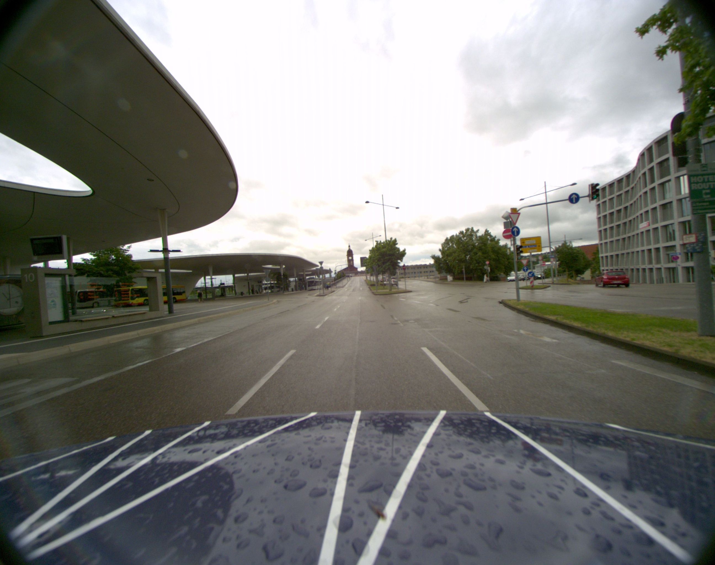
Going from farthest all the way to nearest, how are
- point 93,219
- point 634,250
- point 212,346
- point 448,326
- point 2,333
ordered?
point 634,250 → point 93,219 → point 2,333 → point 448,326 → point 212,346

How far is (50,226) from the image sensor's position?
60.0 ft

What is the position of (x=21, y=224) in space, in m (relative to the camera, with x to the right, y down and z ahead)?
(-23.09, -4.18, 17.17)

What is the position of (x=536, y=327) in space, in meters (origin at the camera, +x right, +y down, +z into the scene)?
(5.99, 1.41, 8.45)

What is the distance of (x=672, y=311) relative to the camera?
9.93m

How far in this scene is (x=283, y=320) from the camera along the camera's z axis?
12.1 m

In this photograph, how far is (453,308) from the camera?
13902mm

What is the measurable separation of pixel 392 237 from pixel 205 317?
79.2 feet

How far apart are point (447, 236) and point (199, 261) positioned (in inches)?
2159

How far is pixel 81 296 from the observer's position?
10709 millimetres

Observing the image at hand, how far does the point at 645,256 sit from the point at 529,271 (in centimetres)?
4466

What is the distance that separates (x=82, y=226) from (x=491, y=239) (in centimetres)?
6901

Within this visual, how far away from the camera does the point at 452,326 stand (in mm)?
8960

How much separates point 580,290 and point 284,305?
24.9 metres

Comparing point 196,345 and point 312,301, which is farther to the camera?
point 312,301

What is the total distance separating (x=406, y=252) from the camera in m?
32.3

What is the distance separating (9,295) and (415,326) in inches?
840

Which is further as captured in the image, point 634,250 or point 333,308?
point 634,250

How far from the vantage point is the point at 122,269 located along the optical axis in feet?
125

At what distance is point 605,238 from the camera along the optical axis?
67.4 m

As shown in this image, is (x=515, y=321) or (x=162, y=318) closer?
(x=515, y=321)

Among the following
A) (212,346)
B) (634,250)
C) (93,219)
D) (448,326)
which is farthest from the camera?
(634,250)

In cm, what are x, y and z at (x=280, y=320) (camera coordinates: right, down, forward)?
(-391, 173, 1251)
